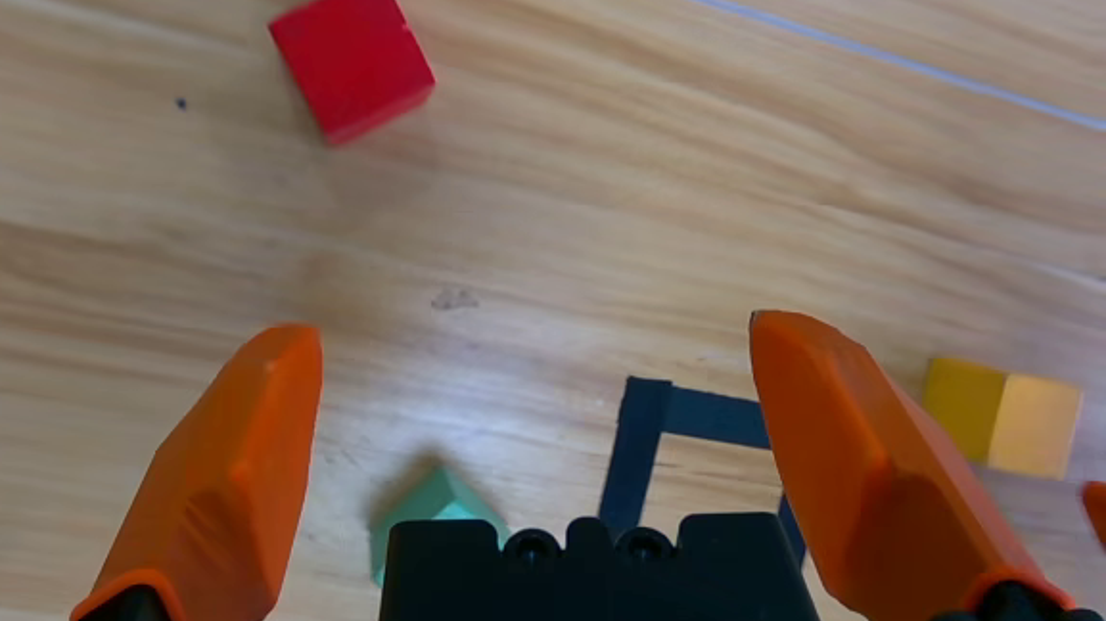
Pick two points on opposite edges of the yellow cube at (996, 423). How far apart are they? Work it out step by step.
True size ≈ 3.8 cm
Opposite edges: (987, 464), (1008, 373)
Size in pixels = √((1008 - 987)² + (464 - 373)²) = 93 px
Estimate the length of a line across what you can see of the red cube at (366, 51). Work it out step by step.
True size ≈ 3.9 cm
Opposite edges: (299, 85), (409, 31)
Size in pixels = √((409 - 299)² + (85 - 31)²) = 123 px
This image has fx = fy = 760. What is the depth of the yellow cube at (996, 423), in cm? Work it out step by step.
Depth = focal length · true size / size in pixels = 760 · 3.8 / 93 = 31.1 cm
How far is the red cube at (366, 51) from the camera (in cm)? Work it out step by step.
Depth = focal length · true size / size in pixels = 760 · 3.9 / 123 = 24.1 cm
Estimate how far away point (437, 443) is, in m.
0.298
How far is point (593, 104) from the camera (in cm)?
29.6
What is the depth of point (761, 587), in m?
0.073
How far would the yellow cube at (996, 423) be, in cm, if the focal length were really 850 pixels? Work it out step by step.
Depth = focal length · true size / size in pixels = 850 · 3.8 / 93 = 34.7 cm
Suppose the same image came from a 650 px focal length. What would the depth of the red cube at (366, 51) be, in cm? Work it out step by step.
Depth = focal length · true size / size in pixels = 650 · 3.9 / 123 = 20.6 cm
